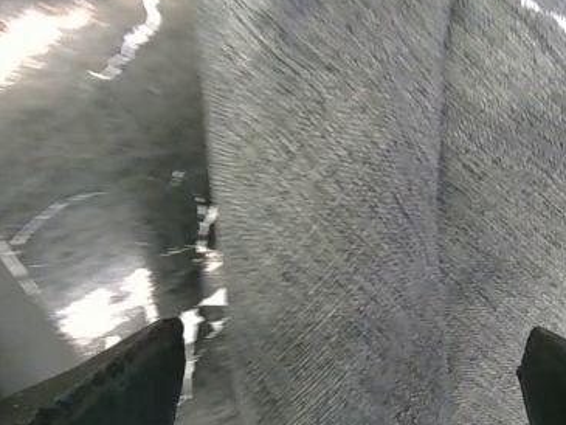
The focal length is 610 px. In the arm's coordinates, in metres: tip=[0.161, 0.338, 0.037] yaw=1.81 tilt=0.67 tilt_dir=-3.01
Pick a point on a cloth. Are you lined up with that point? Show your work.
Cloth: pixel (481, 154)
Spot straight below the gripper: (341, 324)
Gap right in the image ~ 0.040 m
Gap up in the image ~ 0.044 m
Image right, in the arm's axes = (cos(yaw), sin(yaw)) = (cos(1.81), sin(1.81)) = (-0.237, 0.972)
Image up, in the arm's axes = (-sin(yaw), cos(yaw)) = (-0.972, -0.237)
Move = gap right * image right + gap up * image up = 0.040 * (-0.237, 0.972) + 0.044 * (-0.972, -0.237) = (-0.052, 0.028) m
New position = tip + move = (0.161, 0.338) + (-0.052, 0.028) = (0.109, 0.366) m
Distance to move = sqrt((-0.052)**2 + 0.028**2) = 0.059 m
Lined up (within 0.02 m)? 0.059 >= 0.02, so no
